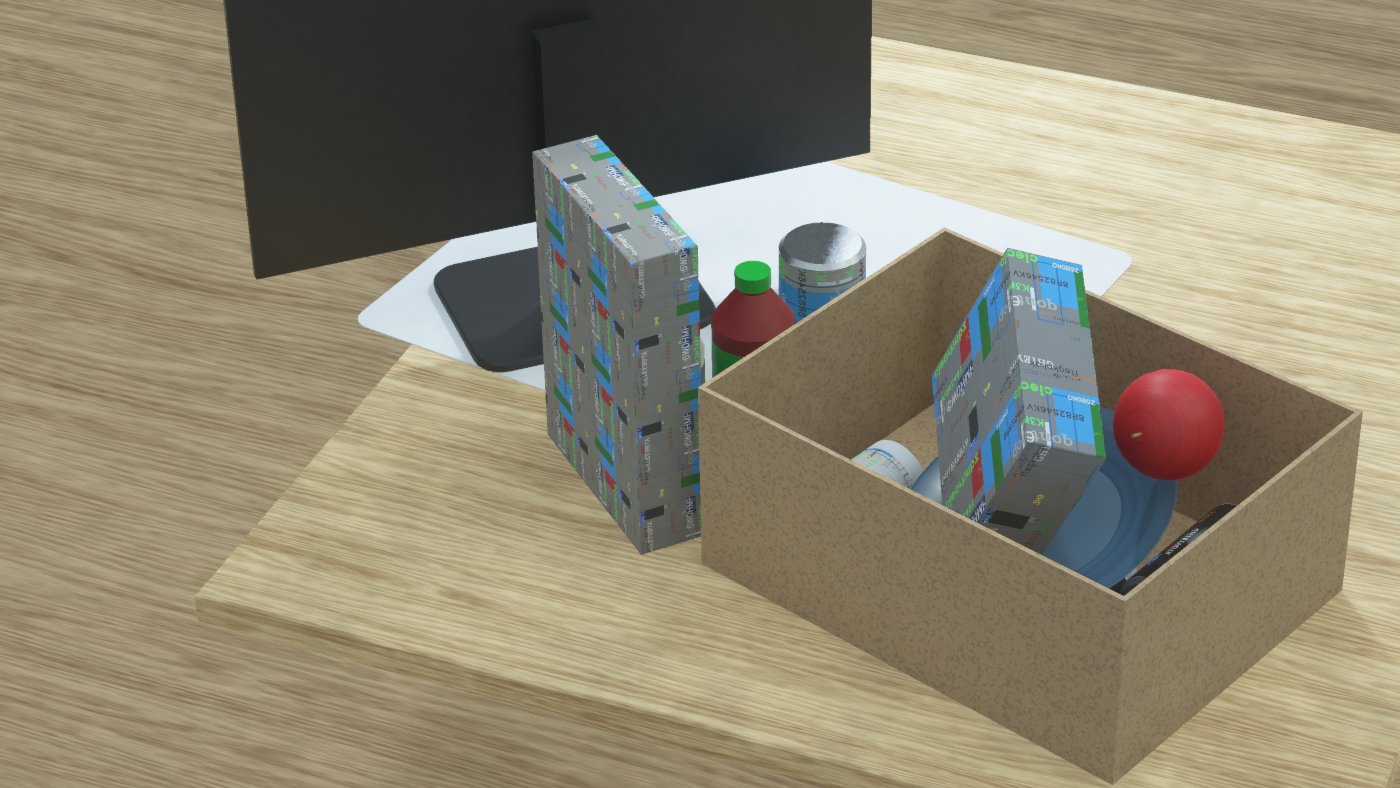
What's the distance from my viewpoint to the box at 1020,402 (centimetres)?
approx. 247cm
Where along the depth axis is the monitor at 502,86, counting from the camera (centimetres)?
approx. 283cm
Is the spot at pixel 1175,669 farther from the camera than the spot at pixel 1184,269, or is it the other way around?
the spot at pixel 1184,269
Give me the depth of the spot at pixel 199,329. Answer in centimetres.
approx. 457cm
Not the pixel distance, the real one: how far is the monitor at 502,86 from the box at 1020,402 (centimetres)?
approx. 60cm
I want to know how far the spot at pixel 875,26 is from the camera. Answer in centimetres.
approx. 523cm
